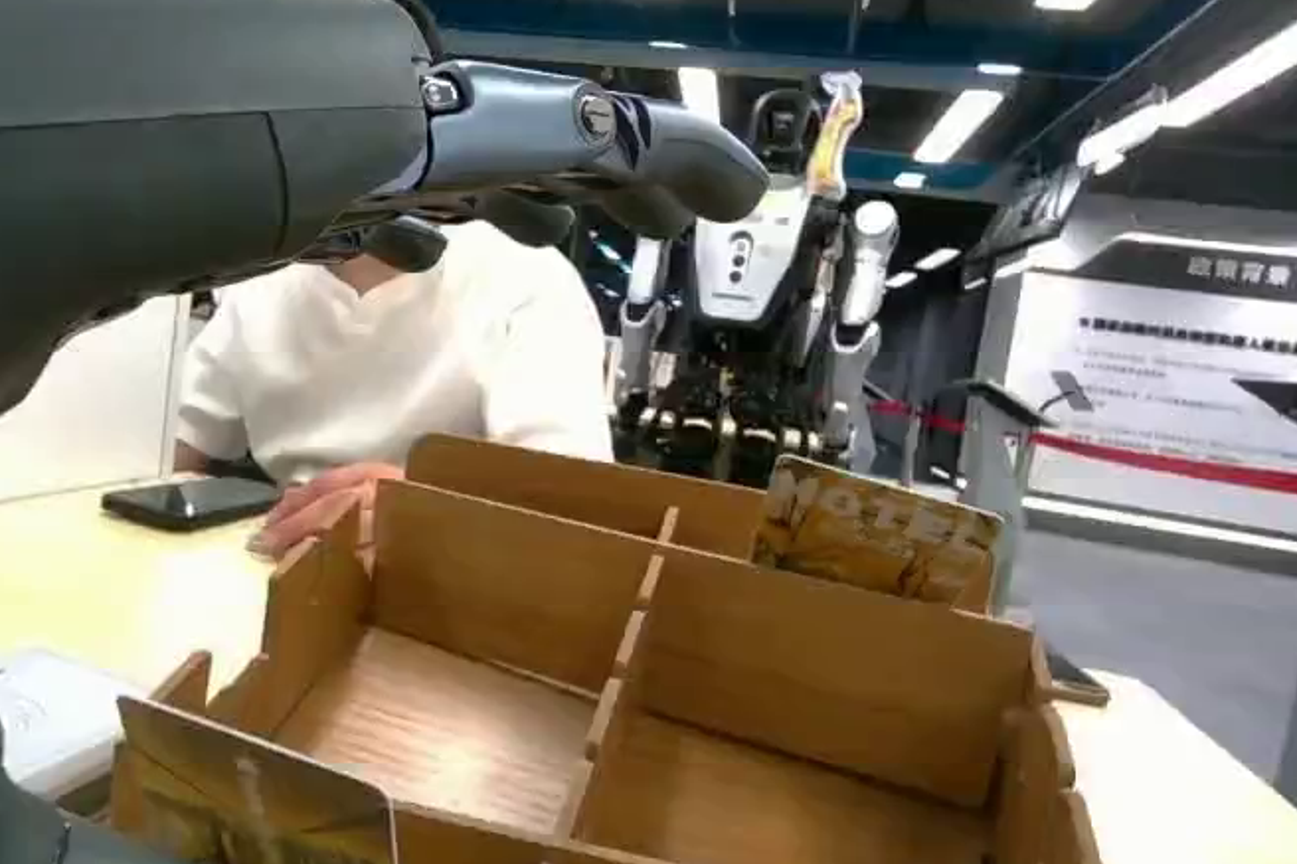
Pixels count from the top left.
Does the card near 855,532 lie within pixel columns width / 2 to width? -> Yes
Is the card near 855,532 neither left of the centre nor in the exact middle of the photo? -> Yes
